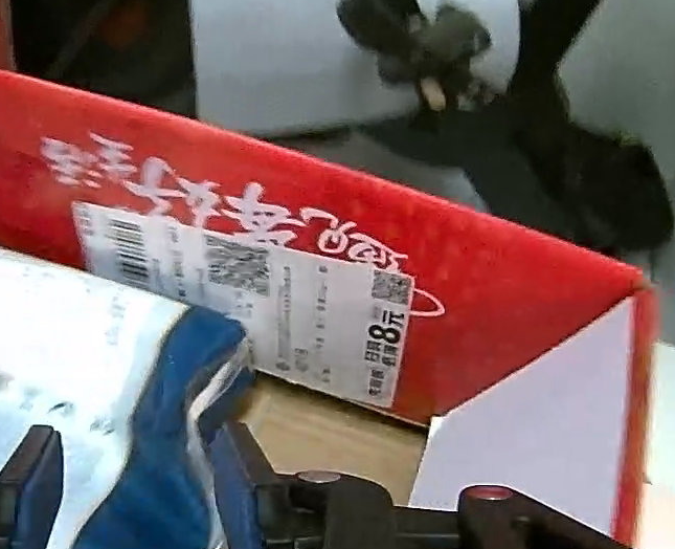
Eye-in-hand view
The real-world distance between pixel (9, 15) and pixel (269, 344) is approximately 30.6 in.
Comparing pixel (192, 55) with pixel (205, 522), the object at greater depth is pixel (192, 55).
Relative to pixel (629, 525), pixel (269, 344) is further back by 4.8 in.
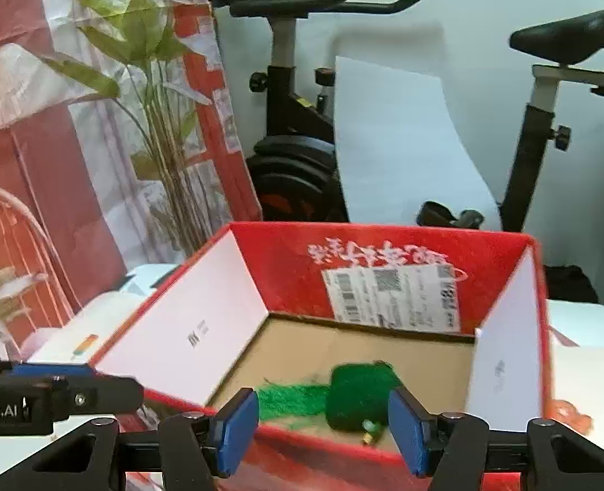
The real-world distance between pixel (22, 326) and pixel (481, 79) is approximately 44.2 in.
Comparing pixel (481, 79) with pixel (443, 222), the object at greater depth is pixel (481, 79).
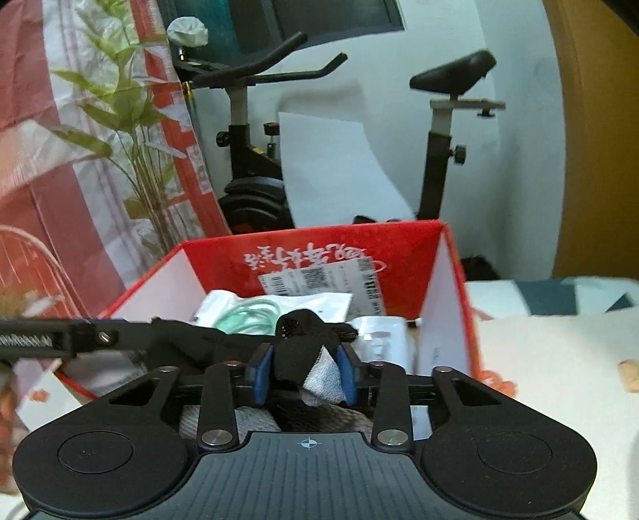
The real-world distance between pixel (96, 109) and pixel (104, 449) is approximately 27.3 in.
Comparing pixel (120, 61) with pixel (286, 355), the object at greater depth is pixel (120, 61).
